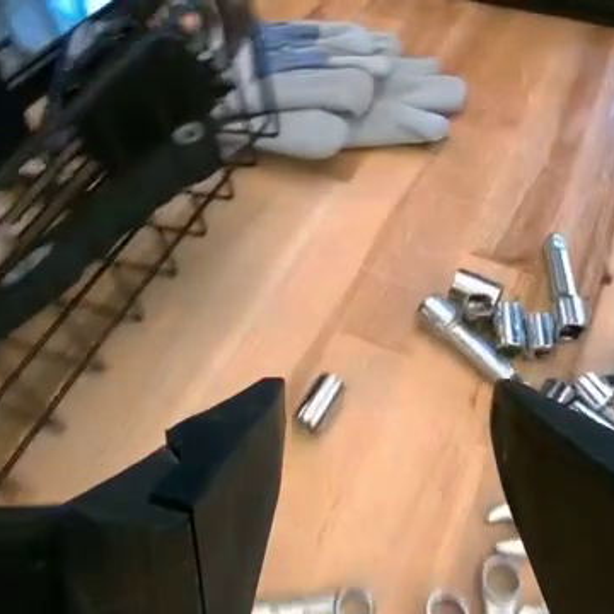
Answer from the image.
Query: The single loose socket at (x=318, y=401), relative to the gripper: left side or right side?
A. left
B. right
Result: A
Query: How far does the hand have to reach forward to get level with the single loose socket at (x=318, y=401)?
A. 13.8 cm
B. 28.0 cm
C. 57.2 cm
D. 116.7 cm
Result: A
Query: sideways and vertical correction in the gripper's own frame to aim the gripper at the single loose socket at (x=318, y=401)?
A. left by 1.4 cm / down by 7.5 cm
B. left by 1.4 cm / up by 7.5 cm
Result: A
